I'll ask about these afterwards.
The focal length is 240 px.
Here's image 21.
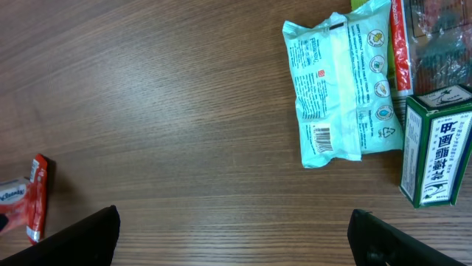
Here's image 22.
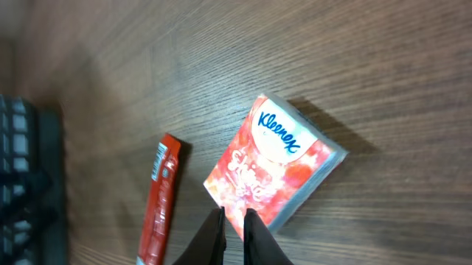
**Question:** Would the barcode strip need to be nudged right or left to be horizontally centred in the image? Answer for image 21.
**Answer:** left

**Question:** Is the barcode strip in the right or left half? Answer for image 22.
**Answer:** left

